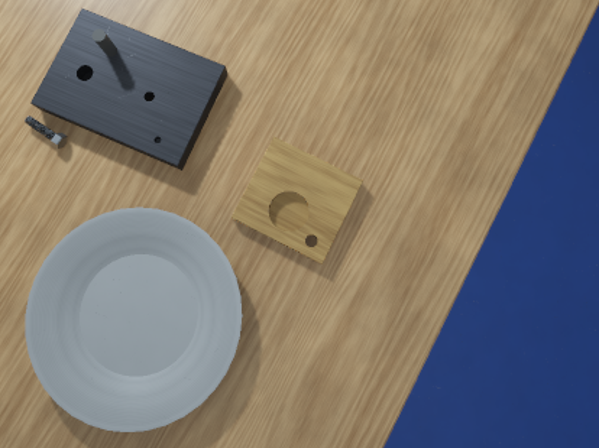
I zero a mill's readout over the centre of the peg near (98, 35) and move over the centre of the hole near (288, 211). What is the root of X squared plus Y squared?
20.9 centimetres.
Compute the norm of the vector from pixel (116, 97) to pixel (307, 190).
18.2 centimetres.
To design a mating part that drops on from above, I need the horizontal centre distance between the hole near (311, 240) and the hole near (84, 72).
24.3 centimetres.
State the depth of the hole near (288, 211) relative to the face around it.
0.7 centimetres.
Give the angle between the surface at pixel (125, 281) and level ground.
0 degrees.
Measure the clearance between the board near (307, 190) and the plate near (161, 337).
2.4 centimetres.
